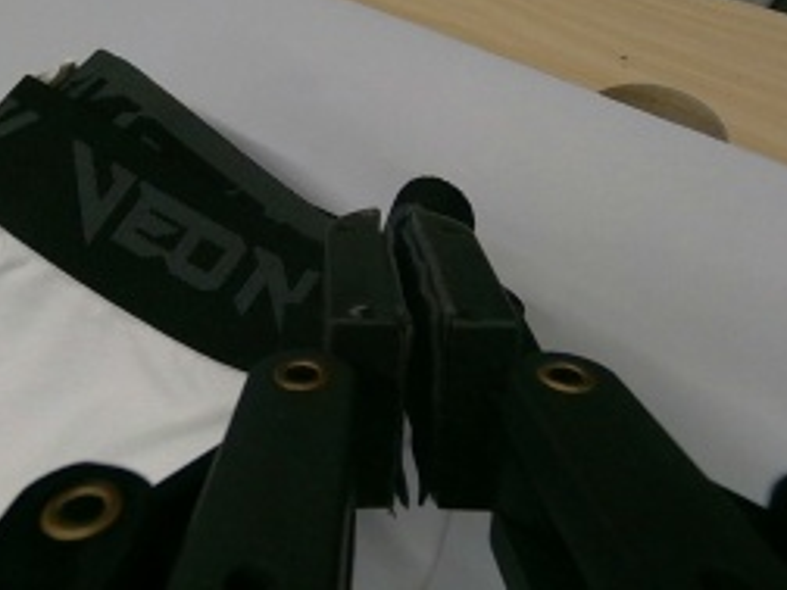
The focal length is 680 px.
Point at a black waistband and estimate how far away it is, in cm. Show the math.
Location: (98, 170)
Endpoints: (101, 293), (219, 135)
Size in the image = √((219 - 101)² + (293 - 135)²) = 197 px
Real size ≈ 5.1 cm
Depth = focal length × real size / size in the image = 680 × 5.1 / 197 = 17.6 cm
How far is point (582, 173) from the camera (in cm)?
19.9
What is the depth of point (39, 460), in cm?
16.5
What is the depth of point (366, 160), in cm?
21.4
